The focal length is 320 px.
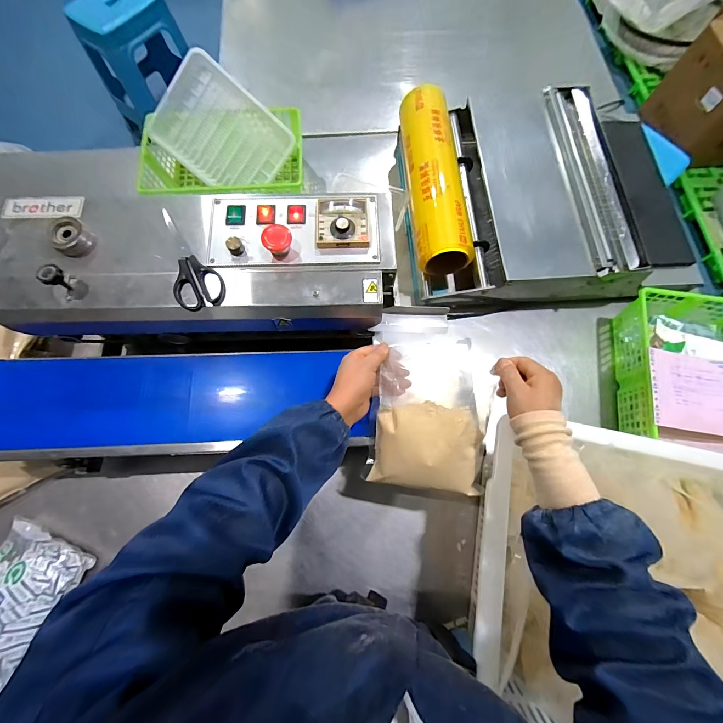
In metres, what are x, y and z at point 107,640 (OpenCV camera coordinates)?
(-0.164, 0.181, 0.210)

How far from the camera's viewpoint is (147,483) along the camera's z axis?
2.051 feet

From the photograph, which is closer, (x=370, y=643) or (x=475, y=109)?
(x=370, y=643)

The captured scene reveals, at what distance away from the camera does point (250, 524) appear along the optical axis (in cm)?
31.7

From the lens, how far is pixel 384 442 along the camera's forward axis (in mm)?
443

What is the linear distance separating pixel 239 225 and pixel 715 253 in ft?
6.49

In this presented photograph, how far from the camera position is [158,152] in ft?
2.32

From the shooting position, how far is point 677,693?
0.24 metres

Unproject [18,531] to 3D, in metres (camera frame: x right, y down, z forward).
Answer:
(-0.578, 0.286, 0.547)

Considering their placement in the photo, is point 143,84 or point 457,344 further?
point 143,84

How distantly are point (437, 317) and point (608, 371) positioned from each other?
416 millimetres

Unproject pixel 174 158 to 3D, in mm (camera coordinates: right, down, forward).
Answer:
(-416, -452, 723)

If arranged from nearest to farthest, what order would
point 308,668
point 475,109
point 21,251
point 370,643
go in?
point 308,668 → point 370,643 → point 21,251 → point 475,109

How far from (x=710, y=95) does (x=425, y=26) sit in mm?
1239

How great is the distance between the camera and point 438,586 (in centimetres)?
56.5

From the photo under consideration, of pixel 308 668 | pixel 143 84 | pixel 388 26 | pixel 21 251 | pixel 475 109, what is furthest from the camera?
pixel 143 84

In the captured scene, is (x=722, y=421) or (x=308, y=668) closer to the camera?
(x=308, y=668)

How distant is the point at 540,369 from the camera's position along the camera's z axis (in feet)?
1.25

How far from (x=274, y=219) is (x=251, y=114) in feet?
1.39

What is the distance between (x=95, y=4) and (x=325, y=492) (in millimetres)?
1944

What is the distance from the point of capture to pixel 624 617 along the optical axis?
0.27 metres

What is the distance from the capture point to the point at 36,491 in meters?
0.57

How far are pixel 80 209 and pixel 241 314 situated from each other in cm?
28.2
